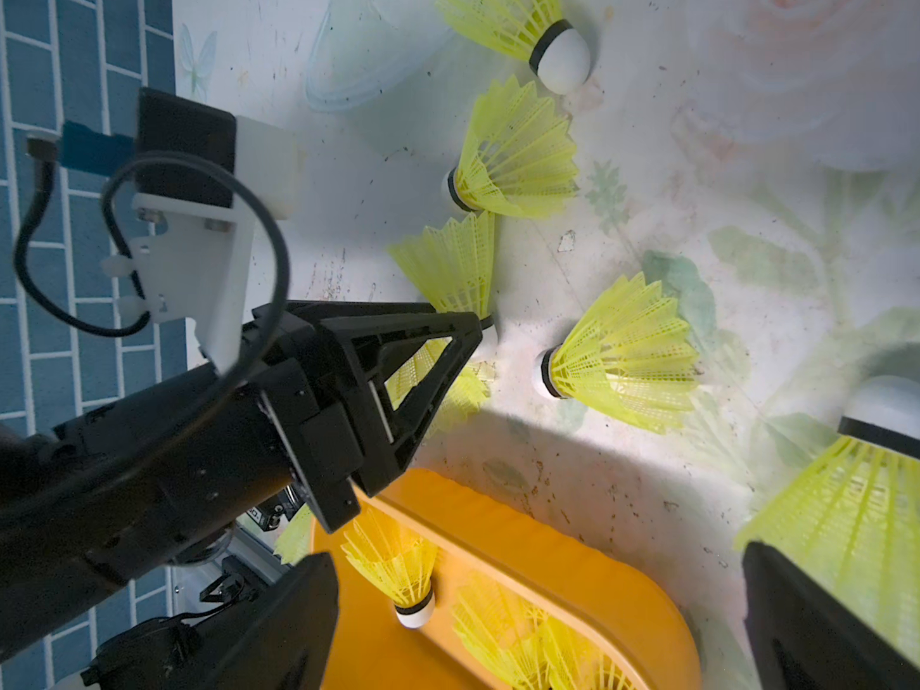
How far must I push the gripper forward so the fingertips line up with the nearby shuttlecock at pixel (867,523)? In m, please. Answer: 0.035m
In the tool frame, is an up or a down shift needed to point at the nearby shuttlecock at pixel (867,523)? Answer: down
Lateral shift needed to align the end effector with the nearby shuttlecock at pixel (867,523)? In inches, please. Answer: right: 4.3in
